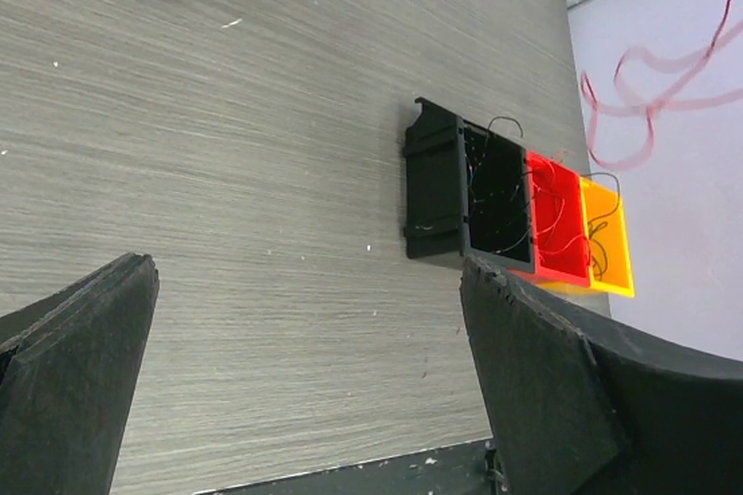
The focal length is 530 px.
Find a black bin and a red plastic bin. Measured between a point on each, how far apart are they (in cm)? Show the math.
Black bin: at (488, 219), depth ≈ 57.5 cm
Red plastic bin: at (561, 246), depth ≈ 63.0 cm
Offset in the image plane ≈ 11.1 cm
Depth offset = 63.0 - 57.5 = 5.5 cm
Total distance = sqrt(offset in the image plane^2 + depth offset^2) = sqrt(11.1^2 + 5.5^2) = 12.4 cm
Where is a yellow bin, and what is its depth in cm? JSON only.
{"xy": [610, 275], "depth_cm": 69.1}
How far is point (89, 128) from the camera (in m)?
0.363
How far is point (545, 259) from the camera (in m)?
0.629
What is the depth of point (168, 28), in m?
0.418
